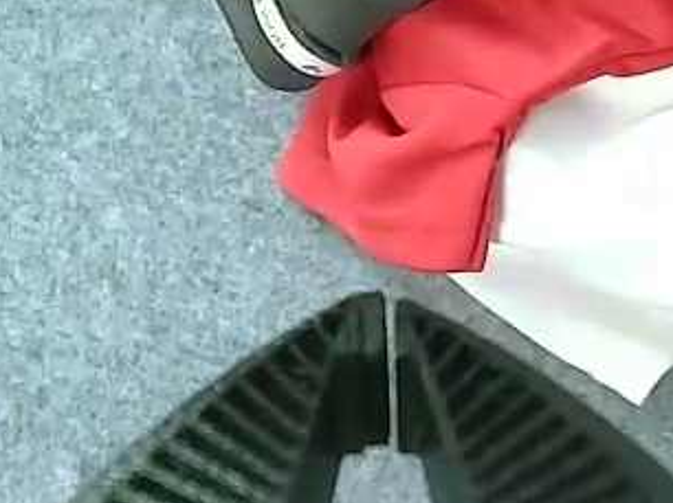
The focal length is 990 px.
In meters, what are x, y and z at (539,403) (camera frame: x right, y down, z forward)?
(0.022, 0.017, 0.109)

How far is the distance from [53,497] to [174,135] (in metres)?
0.140

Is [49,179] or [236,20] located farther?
[49,179]

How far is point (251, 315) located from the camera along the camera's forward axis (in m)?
0.344

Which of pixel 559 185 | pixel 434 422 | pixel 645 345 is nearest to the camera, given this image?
pixel 434 422

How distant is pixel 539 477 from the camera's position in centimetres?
9.8

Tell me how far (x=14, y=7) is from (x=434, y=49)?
199 millimetres

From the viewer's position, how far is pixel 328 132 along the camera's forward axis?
0.293m

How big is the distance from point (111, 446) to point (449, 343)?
27.0 centimetres

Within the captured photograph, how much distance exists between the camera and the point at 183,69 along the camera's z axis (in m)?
0.349

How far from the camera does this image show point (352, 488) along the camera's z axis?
331mm

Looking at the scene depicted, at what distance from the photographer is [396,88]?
0.852ft

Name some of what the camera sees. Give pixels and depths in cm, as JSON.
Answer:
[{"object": "red shirt", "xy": [625, 20], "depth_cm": 22.2}]

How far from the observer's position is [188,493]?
0.097 m

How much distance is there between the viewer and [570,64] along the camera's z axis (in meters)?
0.227

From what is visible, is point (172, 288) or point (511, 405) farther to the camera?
point (172, 288)

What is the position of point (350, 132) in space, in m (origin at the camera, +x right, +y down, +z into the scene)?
(0.004, -0.034, 0.282)

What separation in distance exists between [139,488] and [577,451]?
4.3 cm
